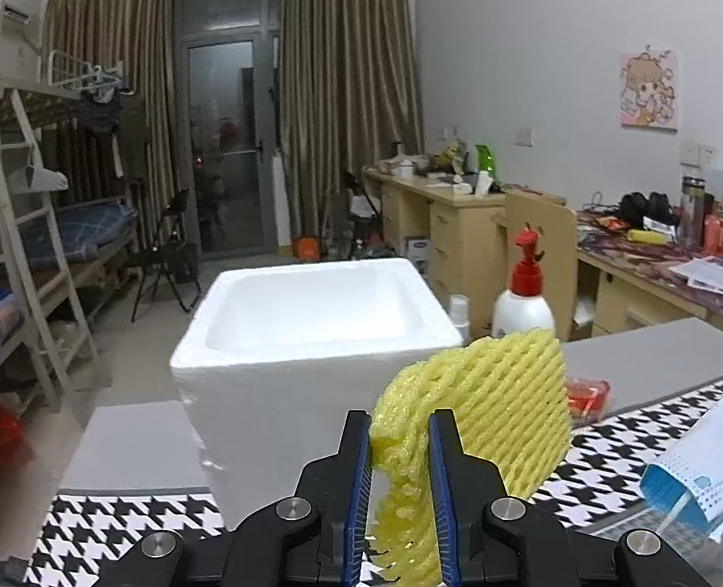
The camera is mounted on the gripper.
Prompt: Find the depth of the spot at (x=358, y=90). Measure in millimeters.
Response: Around 3522 millimeters.

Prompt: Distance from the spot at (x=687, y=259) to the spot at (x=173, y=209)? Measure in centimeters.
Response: I'd say 262.6 centimeters.

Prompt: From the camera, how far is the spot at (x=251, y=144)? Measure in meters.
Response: Somewhere near 3.666 meters.

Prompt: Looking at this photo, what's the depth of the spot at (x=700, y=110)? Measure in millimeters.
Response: The depth is 1069 millimeters.

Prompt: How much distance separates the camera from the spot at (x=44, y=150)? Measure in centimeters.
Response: Roughly 302.0 centimeters.

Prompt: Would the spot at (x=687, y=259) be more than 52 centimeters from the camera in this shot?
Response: Yes.

